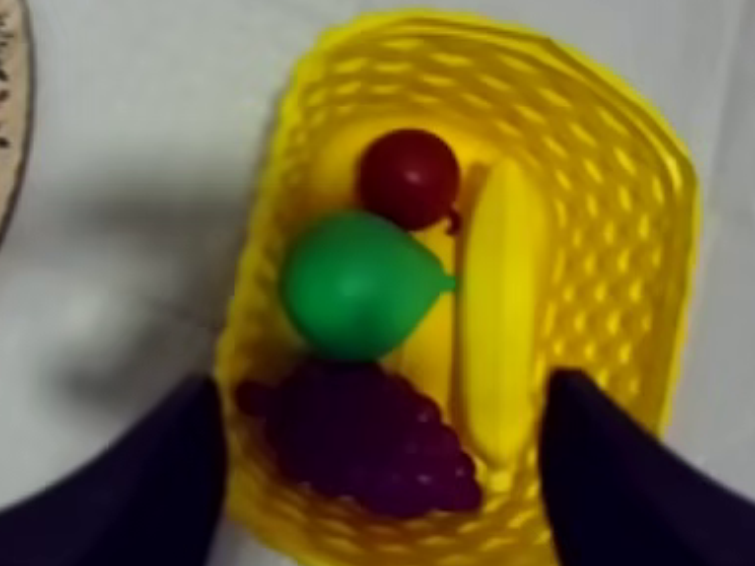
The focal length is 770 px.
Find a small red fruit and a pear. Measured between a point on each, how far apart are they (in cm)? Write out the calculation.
Small red fruit: at (411, 176), depth ≈ 33.4 cm
Pear: at (357, 286), depth ≈ 30.5 cm
Gap across the image ≈ 5.0 cm
Depth gap = 33.4 − 30.5 = 2.9 cm
Distance = √(gap across the image² + depth gap²) = √(5.0² + 2.9²) = 5.8 cm
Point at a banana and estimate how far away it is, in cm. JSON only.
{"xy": [499, 298], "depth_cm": 35.3}
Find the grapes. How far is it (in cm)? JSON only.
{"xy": [361, 438], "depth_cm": 30.3}
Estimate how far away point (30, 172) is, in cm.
32.5
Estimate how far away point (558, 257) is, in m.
0.383
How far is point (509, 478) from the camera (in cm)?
33.7
